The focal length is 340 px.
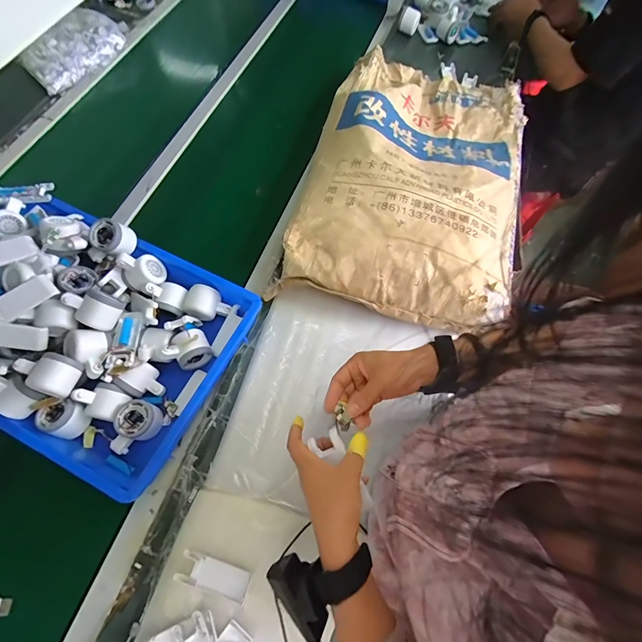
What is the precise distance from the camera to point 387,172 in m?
0.660

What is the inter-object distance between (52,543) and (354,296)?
2.187 feet

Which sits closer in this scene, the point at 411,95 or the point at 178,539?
the point at 178,539

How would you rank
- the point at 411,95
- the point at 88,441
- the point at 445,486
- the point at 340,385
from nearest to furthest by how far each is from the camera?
the point at 445,486, the point at 340,385, the point at 88,441, the point at 411,95

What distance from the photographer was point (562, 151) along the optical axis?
1.088 meters

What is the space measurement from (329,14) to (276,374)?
4.038 ft

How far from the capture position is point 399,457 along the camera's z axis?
493mm

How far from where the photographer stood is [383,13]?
3.398ft

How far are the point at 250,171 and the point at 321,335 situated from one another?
23.24 inches

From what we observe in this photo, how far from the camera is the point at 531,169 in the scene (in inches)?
44.98

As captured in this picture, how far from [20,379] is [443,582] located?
0.610 m

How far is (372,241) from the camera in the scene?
1.999 ft

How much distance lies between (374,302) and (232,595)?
1.644 feet

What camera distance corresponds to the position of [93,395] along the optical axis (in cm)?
53.7

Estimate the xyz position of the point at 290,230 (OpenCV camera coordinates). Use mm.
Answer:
(-58, -171, 642)

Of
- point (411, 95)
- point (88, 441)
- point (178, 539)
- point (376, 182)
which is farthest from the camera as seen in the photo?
point (411, 95)

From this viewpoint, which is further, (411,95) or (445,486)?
(411,95)

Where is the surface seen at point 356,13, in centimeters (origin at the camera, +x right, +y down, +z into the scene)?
(11.3, -96.9, 107.2)

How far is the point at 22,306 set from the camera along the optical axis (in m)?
0.529

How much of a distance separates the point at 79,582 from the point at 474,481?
0.653 m

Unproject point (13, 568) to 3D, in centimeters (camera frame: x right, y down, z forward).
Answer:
(-48.0, 38.7, 53.2)

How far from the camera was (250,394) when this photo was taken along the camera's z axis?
23.47 inches

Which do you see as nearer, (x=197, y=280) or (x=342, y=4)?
(x=197, y=280)
